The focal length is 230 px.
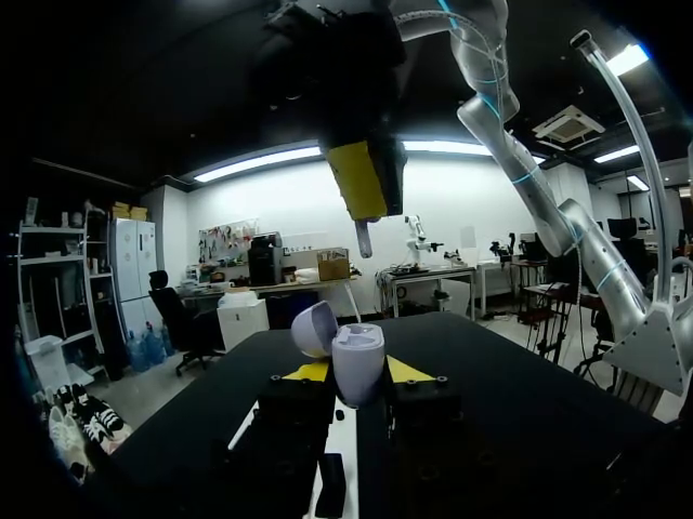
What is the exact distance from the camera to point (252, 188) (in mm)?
3105

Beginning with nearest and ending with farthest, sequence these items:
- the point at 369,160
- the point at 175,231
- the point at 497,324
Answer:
1. the point at 369,160
2. the point at 497,324
3. the point at 175,231

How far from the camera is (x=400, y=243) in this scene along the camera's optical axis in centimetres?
312.3

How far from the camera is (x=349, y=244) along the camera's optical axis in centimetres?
310.5

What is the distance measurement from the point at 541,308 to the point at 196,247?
17.173 feet

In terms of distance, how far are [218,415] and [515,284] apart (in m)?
3.919

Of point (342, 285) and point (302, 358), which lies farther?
point (342, 285)

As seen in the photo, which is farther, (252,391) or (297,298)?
(297,298)

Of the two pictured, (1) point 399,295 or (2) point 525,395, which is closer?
(2) point 525,395

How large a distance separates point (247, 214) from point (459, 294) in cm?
323.0

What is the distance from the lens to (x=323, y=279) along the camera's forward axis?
8.355 ft

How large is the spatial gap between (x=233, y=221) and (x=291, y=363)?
3377 mm

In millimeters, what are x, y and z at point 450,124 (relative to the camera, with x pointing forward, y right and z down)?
(2780, 1356, -2265)

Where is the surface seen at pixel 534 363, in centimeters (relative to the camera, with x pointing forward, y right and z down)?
(30.4, 31.3, 16.7)

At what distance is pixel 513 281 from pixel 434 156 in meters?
2.376

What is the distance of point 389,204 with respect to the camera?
0.403 feet

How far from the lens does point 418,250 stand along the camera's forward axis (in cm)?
276.5

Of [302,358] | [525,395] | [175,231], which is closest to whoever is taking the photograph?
[525,395]

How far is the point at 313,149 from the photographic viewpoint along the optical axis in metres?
2.603

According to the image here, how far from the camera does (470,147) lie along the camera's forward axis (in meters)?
2.686

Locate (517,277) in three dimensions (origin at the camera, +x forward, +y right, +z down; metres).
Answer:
(3.100, 2.506, 0.080)

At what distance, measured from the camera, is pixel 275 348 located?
0.549m

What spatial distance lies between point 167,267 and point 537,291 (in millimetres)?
4111
